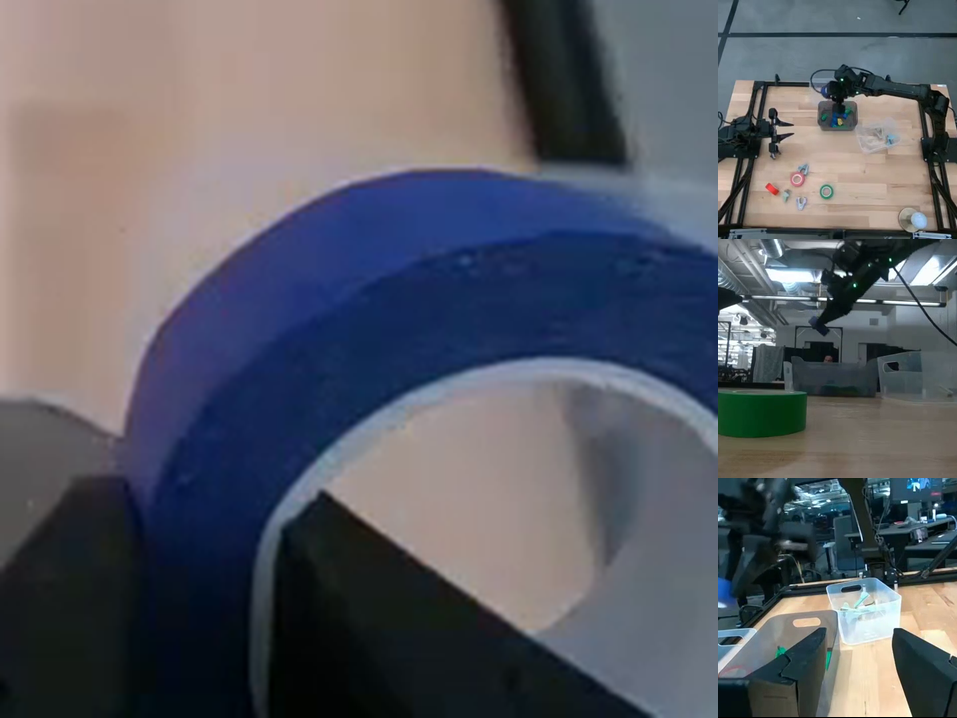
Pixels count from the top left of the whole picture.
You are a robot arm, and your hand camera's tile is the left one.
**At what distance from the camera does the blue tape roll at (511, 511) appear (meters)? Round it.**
Roughly 0.33 meters.

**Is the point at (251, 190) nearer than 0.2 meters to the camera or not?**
Nope.

